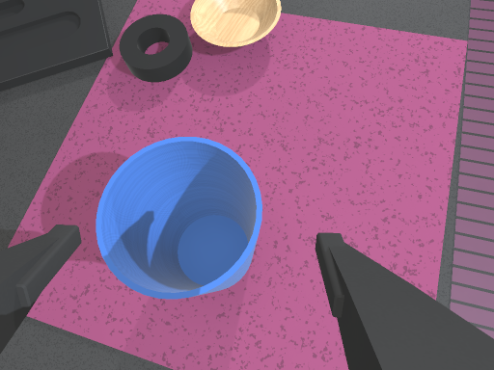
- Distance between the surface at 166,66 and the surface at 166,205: 0.15 m
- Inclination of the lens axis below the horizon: 68°
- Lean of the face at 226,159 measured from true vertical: 8°
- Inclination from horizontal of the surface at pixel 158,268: 82°
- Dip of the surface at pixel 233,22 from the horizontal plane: 0°
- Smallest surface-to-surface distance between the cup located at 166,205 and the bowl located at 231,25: 0.15 m
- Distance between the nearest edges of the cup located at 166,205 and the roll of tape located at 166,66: 0.14 m
